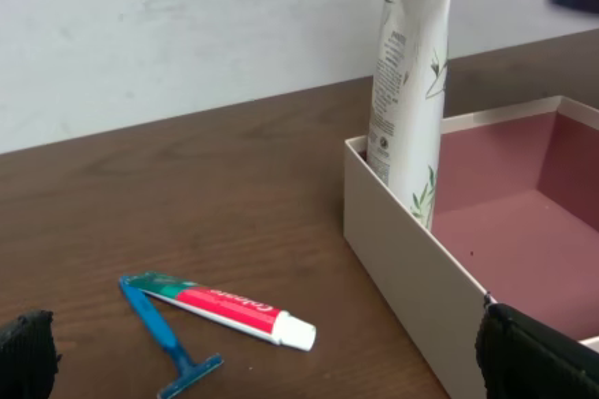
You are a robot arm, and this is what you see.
**Tell me whether the tube at (234, 310) sits left of the fingers.**
Yes

**find the forward offset of the tube at (234, 310) from the fingertips along the tool axis
Round it.**
~0.15 m

